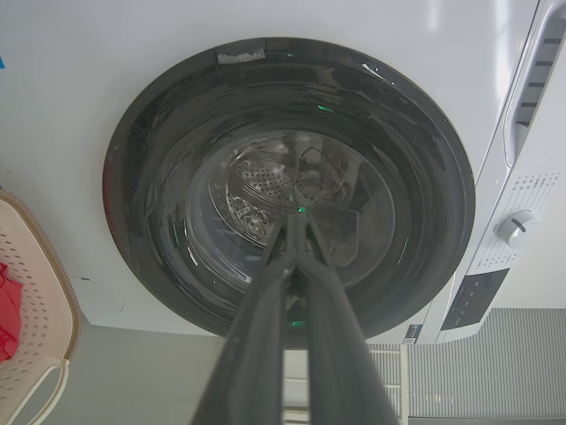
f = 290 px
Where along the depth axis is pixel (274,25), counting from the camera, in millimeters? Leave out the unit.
293
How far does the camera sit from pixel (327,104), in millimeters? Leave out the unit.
308
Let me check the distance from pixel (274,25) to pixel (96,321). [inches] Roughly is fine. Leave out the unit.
26
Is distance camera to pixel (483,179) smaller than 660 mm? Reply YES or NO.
YES
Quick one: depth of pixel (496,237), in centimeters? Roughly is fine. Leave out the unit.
44
